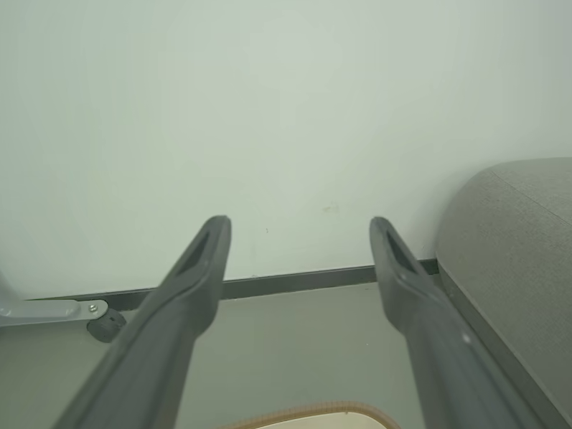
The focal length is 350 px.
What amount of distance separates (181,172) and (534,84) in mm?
664

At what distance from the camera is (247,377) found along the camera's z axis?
59.5 cm

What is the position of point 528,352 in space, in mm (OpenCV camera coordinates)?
(366, 208, 498)

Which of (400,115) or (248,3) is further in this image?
(400,115)

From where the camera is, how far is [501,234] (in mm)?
552

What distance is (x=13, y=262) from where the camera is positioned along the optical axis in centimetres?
60.9

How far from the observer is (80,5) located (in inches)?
17.43

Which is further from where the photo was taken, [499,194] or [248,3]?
[499,194]

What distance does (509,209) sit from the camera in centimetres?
54.6

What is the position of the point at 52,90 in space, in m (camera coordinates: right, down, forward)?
(-0.330, -0.175, 0.487)

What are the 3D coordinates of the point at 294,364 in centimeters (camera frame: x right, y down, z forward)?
(1.6, 27.0, 62.2)

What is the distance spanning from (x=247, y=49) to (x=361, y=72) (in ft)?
0.611

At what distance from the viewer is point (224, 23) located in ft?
1.594

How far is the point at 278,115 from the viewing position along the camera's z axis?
56.7 cm

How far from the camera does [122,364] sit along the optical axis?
64mm

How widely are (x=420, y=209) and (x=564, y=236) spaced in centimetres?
28.8

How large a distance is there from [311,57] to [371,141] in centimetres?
18.6

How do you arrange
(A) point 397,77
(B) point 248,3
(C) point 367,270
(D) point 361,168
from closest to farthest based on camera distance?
(B) point 248,3
(A) point 397,77
(D) point 361,168
(C) point 367,270

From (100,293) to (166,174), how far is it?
29.1cm

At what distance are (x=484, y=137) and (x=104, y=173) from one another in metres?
0.695

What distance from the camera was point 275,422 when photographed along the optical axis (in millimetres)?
404

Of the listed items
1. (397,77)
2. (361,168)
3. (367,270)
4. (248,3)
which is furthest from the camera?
(367,270)
